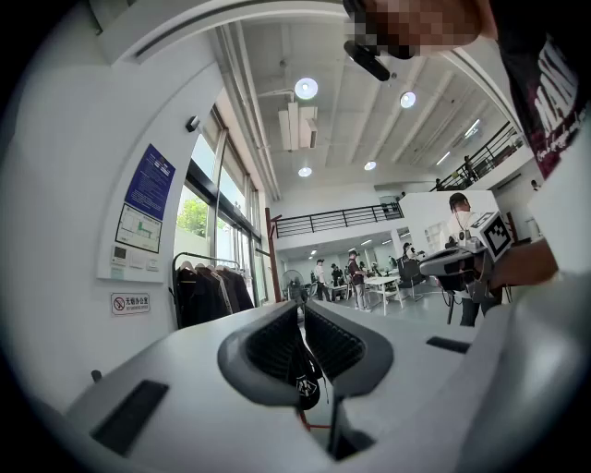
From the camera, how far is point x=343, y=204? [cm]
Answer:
563.3 centimetres.
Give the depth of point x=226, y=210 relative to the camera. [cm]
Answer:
Point x=226, y=210 sits about 225.0 centimetres away.
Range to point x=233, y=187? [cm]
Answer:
I'd estimate 301.7 centimetres.
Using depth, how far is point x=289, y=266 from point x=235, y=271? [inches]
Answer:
Close to 173.4 inches.
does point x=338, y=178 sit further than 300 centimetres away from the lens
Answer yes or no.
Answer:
Yes
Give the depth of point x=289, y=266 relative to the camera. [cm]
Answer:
Roughly 562.4 centimetres.
